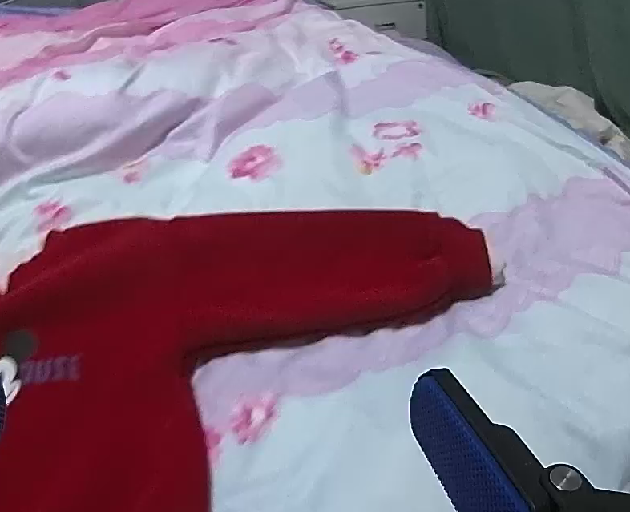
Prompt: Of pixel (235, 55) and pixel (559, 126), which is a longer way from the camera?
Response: pixel (235, 55)

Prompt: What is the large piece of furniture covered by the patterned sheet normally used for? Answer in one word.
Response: Sleeping

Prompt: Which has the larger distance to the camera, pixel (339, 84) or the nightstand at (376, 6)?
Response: the nightstand at (376, 6)

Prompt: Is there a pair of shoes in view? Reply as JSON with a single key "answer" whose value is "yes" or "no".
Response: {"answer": "no"}

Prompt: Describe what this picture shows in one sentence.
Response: A red long-sleeved top with a cartoon print lies spread out on a floral bedsheet, with a blue and black gripper finger visible at the edge of the view.

